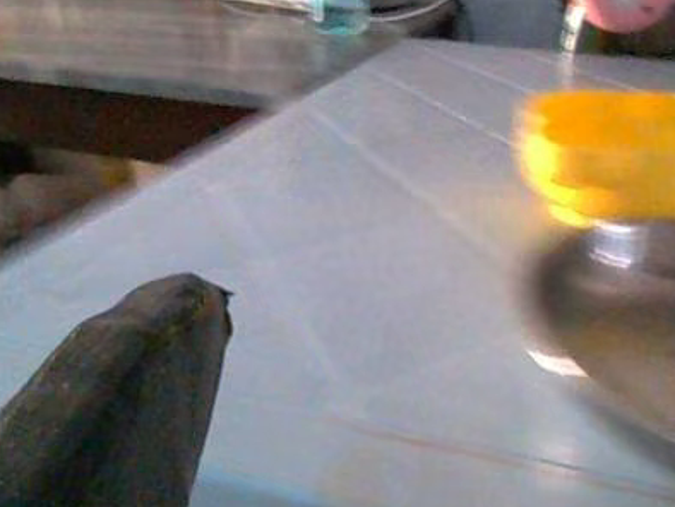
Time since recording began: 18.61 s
Query: Of the surface at (442, 446) and the surface at (47, 278), which is a longer way from the camera?
Result: surface at (47, 278)
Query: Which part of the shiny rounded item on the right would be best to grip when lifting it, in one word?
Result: Knob
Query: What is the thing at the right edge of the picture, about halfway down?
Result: A metallic lid with a yellow knob
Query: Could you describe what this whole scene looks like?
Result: A pale tiled surface fills most of the view, with a dark, pointed object reaching in from the lower left. On the right is a blurry rounded metallic item topped by something bright yellow. Another surface with a few items on it is visible at the top left.
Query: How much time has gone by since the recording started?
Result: 18.61 s
